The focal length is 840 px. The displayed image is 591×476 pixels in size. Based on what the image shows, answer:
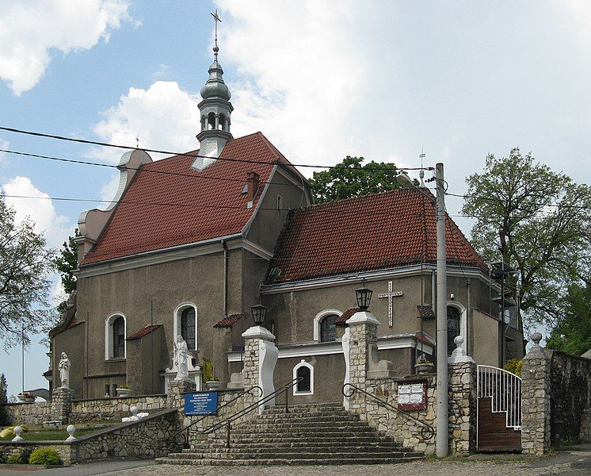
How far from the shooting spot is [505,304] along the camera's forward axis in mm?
33219

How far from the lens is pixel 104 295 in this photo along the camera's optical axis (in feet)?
120

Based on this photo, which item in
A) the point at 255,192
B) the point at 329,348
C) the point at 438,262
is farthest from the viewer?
the point at 255,192

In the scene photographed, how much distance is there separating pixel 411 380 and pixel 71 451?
359 inches

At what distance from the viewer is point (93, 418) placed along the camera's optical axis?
2897 cm

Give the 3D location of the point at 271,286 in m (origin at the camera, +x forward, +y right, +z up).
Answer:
(33.09, -0.95, -1.92)

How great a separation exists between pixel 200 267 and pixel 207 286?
0.92 m

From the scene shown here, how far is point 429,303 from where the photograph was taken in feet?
96.4

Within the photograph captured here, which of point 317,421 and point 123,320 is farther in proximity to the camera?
point 123,320

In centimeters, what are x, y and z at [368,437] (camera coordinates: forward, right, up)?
(2128, 186, -505)

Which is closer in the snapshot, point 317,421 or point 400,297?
point 317,421

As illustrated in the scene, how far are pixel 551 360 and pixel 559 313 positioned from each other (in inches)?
770

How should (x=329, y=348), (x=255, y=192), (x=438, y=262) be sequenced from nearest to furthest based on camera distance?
(x=438, y=262) < (x=329, y=348) < (x=255, y=192)

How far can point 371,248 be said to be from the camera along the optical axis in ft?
105

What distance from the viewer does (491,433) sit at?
2014cm

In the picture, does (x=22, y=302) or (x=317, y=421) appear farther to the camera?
(x=22, y=302)

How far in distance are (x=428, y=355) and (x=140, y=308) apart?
13012 millimetres

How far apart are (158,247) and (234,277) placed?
4.24 meters

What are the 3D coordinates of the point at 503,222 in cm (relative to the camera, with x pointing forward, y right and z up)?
(3922, 971, 72)

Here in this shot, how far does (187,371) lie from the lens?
26.8 metres

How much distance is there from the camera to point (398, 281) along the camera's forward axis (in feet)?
99.3

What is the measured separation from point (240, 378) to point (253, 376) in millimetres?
876

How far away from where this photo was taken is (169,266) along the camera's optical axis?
3456cm
